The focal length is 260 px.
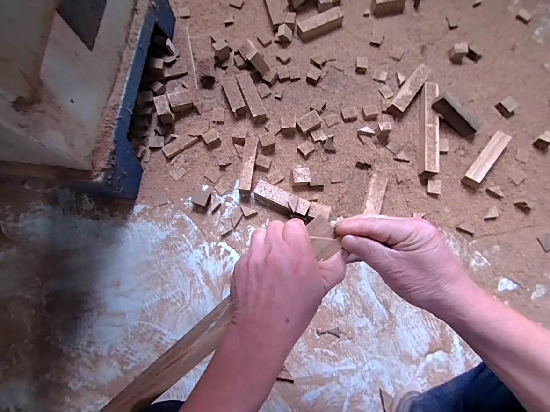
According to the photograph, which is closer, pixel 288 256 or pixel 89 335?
pixel 288 256

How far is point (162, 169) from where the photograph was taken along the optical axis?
2.133 ft

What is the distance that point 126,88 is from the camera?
0.555 m

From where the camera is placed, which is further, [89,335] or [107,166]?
[89,335]

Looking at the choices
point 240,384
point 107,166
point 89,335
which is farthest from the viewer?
point 89,335

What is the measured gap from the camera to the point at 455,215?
65.6 cm

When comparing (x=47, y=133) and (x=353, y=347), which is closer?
(x=47, y=133)

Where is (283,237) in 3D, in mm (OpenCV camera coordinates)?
(8, 31, 259)

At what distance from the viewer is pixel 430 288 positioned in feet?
0.748

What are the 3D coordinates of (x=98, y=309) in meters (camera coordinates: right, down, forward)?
(-0.387, 0.227, 0.581)

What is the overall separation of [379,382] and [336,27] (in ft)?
3.015

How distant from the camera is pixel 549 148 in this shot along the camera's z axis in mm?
708

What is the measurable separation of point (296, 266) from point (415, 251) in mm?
105

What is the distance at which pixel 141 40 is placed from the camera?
58.5cm

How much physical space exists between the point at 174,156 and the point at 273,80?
0.329 metres

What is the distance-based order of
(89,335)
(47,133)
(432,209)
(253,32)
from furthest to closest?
1. (253,32)
2. (432,209)
3. (89,335)
4. (47,133)

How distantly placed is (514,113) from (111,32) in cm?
99.7

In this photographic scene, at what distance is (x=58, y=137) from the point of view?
415mm

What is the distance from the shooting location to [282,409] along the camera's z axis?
21.71 inches

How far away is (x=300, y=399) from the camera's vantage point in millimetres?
557

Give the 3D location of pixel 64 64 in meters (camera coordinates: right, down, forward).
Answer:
(-0.332, -0.223, 0.417)

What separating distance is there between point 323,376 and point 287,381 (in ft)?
0.255

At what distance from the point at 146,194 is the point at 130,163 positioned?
0.272 feet
